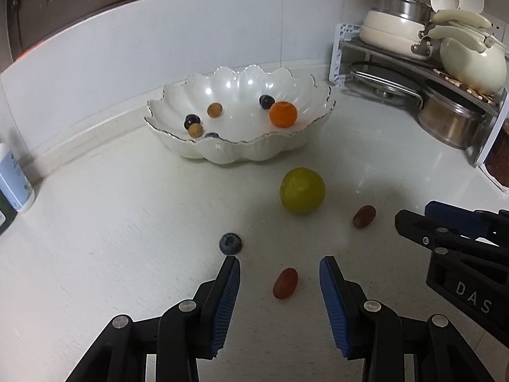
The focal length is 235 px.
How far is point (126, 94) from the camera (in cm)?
33.8
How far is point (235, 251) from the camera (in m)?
0.22
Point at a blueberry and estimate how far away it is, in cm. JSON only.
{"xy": [230, 243], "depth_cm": 21.4}
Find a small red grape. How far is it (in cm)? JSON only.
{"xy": [285, 283], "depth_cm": 18.9}
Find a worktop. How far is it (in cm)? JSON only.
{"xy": [110, 248], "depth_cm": 21.3}
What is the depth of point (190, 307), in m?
0.08
